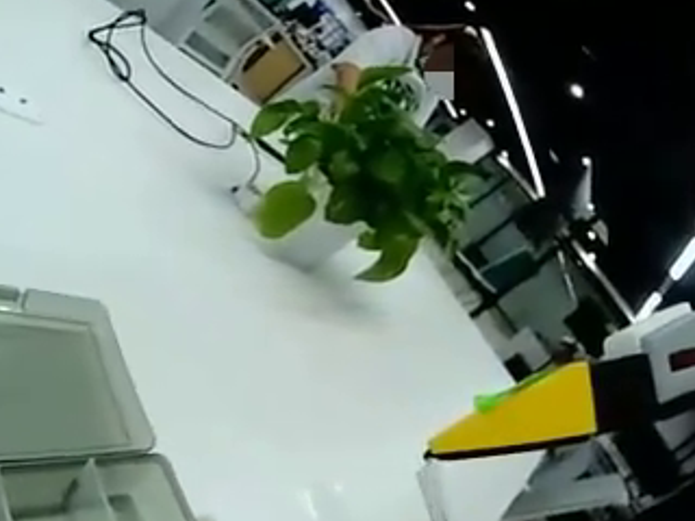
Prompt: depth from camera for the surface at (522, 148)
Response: 532.7 cm

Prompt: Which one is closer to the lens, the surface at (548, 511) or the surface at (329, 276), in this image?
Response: The surface at (329, 276)

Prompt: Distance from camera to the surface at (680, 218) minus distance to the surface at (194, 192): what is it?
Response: 315.0 cm

